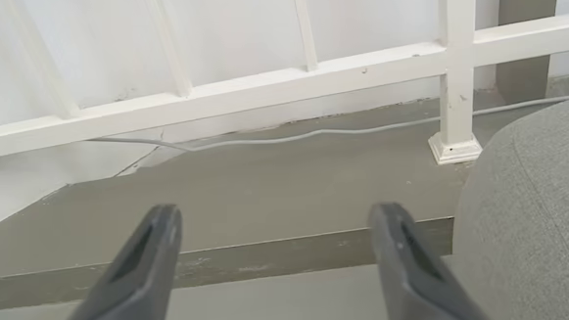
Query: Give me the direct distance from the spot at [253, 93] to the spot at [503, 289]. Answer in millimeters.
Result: 458
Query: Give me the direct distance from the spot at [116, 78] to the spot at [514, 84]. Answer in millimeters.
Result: 754
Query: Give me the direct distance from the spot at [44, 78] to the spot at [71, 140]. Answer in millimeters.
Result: 104
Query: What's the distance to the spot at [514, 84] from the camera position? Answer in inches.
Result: 34.2
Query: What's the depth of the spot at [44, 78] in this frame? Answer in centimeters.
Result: 70.8
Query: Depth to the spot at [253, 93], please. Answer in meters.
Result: 0.699
